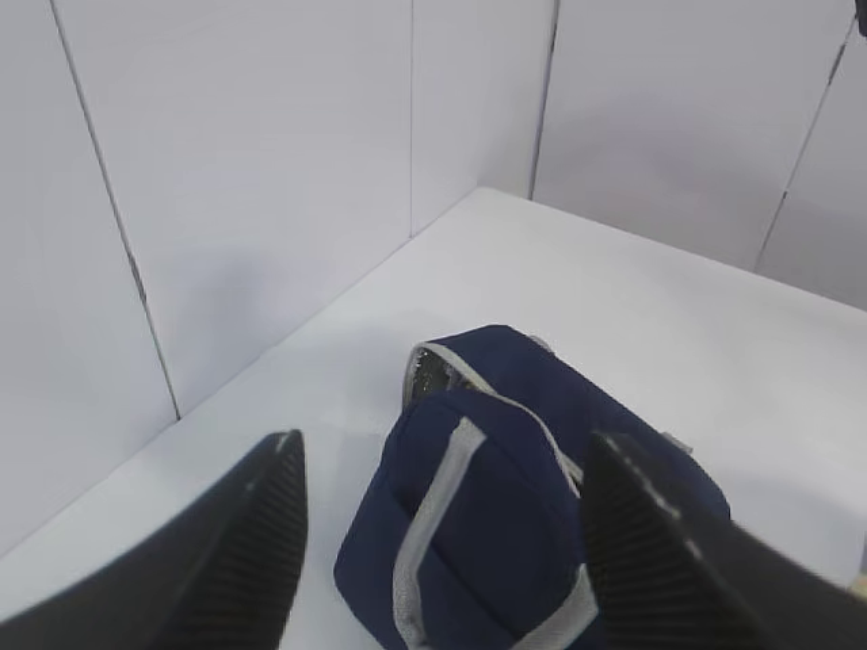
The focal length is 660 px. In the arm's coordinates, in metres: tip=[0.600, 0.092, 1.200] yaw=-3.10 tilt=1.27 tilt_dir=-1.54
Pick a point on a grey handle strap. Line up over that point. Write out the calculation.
Grey handle strap: at (564, 626)
Going straight down, the gripper lands: below the picture
Error right in the picture ~ 0.070 m
Error up in the picture ~ 0.085 m
Picture right, in the arm's axes = (cos(yaw), sin(yaw)) = (cos(-3.10), sin(-3.10)) = (-0.999, -0.042)
Picture up, in the arm's axes = (-sin(yaw), cos(yaw)) = (0.042, -0.999)
Move = error right * picture right + error up * picture up = 0.070 * (-0.999, -0.042) + 0.085 * (0.042, -0.999) = (-0.066, -0.088) m
New position = tip + move = (0.600, 0.092) + (-0.066, -0.088) = (0.534, 0.004) m
Length of the move = sqrt((-0.066)**2 + (-0.088)**2) = 0.110 m
Lined up before moving (within 0.02 m)? 0.110 >= 0.02, so no
